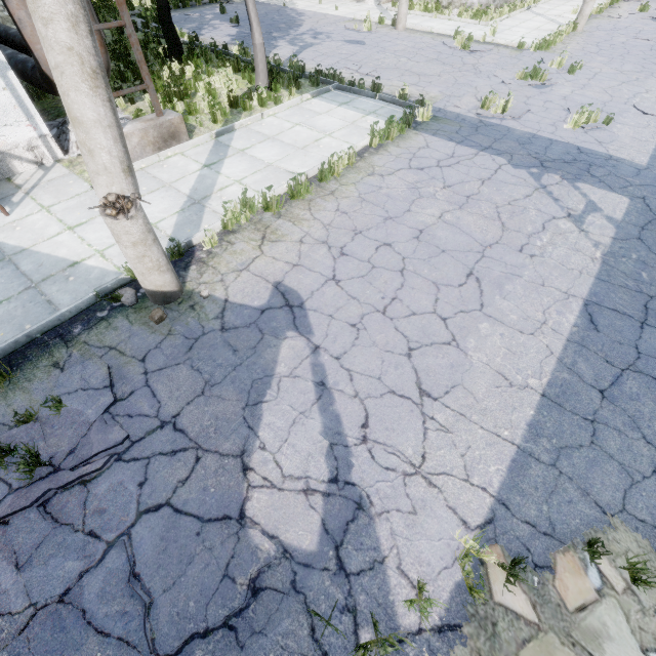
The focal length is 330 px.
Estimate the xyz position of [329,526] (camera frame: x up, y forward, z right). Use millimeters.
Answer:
(-1859, 3074, 14)

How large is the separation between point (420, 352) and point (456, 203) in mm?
3764

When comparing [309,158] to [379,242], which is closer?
[379,242]

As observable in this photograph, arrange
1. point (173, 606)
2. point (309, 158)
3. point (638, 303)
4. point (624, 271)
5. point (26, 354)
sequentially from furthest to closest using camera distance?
point (309, 158) > point (624, 271) > point (638, 303) > point (26, 354) > point (173, 606)

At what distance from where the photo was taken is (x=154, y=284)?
175 inches

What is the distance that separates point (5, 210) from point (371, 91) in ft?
31.6

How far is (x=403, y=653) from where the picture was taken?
8.38 feet

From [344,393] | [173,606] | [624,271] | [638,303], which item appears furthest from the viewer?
[624,271]

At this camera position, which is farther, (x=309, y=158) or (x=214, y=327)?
(x=309, y=158)

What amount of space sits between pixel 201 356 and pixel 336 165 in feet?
16.5

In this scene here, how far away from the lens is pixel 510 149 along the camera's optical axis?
7.96 meters

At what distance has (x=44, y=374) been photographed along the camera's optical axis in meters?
4.04

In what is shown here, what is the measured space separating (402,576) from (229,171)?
7.58 meters

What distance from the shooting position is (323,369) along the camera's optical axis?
412 cm

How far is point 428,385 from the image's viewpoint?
399 cm

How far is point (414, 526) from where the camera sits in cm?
308

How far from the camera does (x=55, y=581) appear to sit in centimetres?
280

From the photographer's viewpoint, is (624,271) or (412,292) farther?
(624,271)

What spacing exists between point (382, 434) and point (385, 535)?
0.95 meters

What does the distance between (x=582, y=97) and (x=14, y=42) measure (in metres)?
16.9

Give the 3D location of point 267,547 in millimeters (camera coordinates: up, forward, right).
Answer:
(-1952, 2912, -541)

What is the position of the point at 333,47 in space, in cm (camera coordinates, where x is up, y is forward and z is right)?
(1159, 1356, 23)

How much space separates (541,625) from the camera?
2.62 m
